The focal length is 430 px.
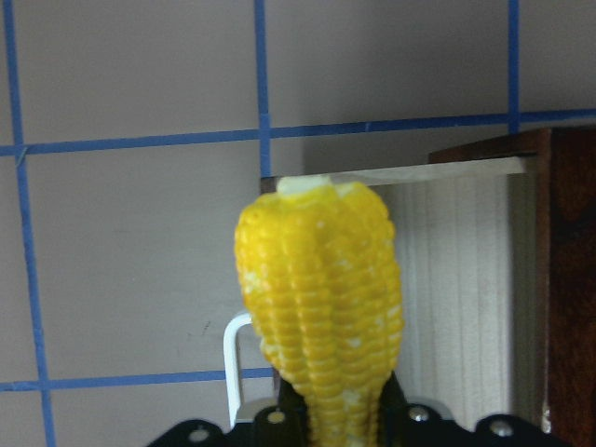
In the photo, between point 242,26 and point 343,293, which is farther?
point 242,26

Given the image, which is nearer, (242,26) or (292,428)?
(292,428)

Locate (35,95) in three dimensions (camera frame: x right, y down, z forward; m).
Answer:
(-0.260, -0.128, 0.423)

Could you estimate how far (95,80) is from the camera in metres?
0.421

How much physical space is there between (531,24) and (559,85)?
6.4cm

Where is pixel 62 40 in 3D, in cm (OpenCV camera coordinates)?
(-23.1, -18.0, 41.8)

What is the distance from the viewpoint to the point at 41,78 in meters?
0.422

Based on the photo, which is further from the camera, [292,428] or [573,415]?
[573,415]

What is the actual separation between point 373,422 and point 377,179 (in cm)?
14.3

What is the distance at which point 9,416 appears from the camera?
1.483 ft

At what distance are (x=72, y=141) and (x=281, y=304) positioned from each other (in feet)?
1.280

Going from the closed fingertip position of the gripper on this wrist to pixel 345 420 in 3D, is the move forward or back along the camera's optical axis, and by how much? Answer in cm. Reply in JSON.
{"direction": "back", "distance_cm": 2.9}

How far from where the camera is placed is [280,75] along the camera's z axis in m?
0.419

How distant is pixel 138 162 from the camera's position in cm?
42.8

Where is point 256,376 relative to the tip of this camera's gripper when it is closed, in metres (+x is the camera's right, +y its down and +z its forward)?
(-0.058, 0.099, 0.285)

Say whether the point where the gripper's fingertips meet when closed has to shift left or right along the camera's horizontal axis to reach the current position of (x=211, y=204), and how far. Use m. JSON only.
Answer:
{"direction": "left", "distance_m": 0.101}

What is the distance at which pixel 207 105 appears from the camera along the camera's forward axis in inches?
16.64

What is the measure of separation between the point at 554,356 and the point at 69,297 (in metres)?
0.427

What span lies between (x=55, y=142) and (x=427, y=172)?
0.368m

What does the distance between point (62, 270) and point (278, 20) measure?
32.9cm

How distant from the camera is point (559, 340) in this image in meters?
0.222

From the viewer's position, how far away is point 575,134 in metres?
0.212

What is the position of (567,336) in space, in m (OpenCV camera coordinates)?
(0.137, 0.057, 0.222)

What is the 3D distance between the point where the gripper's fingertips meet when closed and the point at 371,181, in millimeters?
122

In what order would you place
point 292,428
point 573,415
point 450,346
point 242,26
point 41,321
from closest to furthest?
point 292,428 < point 573,415 < point 450,346 < point 242,26 < point 41,321

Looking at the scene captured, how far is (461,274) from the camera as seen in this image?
0.990ft

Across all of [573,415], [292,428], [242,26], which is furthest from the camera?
[242,26]
